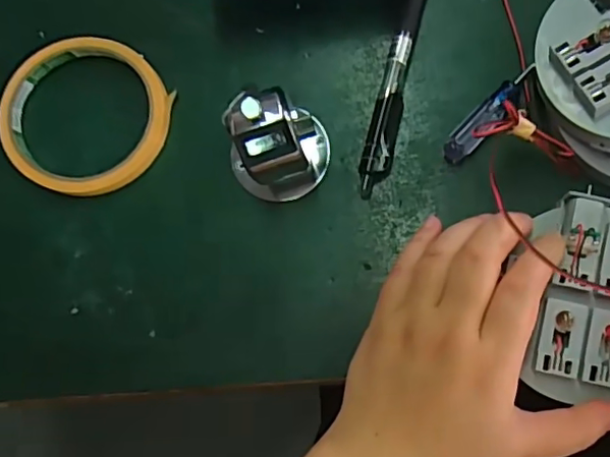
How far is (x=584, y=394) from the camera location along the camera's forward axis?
27.1 cm

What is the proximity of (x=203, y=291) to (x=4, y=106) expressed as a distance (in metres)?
0.15

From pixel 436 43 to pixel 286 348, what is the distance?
19.6 centimetres

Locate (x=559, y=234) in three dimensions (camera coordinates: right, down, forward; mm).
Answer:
(130, 3, 279)

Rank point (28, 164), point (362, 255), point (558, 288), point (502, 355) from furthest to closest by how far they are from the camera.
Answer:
1. point (28, 164)
2. point (362, 255)
3. point (558, 288)
4. point (502, 355)

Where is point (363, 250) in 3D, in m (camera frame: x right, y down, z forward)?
(0.034, 0.013, 0.325)

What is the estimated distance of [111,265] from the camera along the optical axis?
0.35 m

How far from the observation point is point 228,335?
12.90 inches

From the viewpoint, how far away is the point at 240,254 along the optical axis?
33.7 cm

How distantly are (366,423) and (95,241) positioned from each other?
184mm

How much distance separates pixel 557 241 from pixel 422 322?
0.268ft

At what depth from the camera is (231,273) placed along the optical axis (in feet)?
1.10

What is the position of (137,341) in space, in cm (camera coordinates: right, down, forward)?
(-8.6, 6.2, 33.4)

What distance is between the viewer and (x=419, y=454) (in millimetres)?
257

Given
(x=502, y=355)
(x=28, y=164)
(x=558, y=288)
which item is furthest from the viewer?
(x=28, y=164)

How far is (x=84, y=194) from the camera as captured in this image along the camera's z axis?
1.160 feet

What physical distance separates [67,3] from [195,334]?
0.21 metres

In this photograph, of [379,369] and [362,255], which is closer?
[379,369]

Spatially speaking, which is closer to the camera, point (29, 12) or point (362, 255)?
point (362, 255)

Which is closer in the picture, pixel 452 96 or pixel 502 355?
pixel 502 355

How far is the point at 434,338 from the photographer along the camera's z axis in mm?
264

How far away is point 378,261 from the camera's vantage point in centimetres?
32.1

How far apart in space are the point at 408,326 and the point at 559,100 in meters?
0.14
